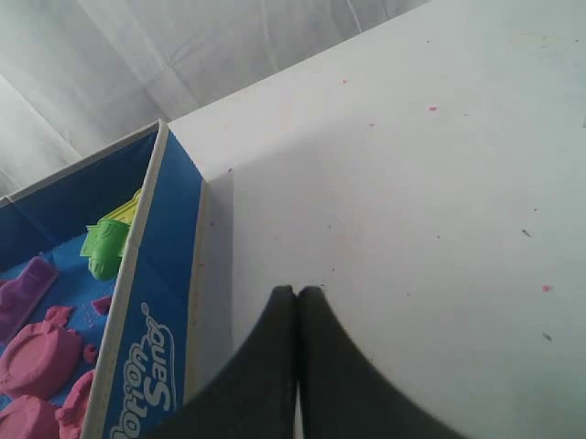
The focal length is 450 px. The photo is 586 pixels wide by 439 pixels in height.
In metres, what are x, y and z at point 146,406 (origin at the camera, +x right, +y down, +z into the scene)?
(-0.082, 0.118, 0.258)

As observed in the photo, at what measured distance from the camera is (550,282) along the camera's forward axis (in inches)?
9.99

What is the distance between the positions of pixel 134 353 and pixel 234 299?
10.7 centimetres

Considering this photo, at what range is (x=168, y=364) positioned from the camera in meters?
0.30

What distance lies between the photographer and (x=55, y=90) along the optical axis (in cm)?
80.0

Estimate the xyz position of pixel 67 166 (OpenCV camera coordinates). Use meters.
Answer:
(-0.250, -0.036, 0.508)

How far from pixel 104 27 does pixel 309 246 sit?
1.903ft

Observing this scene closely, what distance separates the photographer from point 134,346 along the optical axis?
10.58 inches

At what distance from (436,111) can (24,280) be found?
0.45 meters

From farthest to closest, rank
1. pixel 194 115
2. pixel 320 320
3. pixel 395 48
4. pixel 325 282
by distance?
pixel 194 115 > pixel 395 48 > pixel 325 282 > pixel 320 320

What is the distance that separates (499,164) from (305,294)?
285 mm

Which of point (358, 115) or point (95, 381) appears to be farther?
point (358, 115)

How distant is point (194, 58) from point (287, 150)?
347 millimetres

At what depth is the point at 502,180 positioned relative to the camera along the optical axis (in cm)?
32.9

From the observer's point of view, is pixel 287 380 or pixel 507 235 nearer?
pixel 287 380

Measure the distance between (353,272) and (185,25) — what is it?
22.42 inches

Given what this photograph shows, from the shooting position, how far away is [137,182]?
528mm

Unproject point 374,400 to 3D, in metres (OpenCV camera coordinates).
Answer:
(0.012, 0.030, 0.069)

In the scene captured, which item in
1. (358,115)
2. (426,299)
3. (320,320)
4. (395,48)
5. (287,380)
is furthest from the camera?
(395,48)

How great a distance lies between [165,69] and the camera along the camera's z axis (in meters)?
0.78

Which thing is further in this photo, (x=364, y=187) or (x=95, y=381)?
(x=364, y=187)

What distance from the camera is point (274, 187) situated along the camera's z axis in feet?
1.52

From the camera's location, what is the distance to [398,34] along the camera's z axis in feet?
2.11
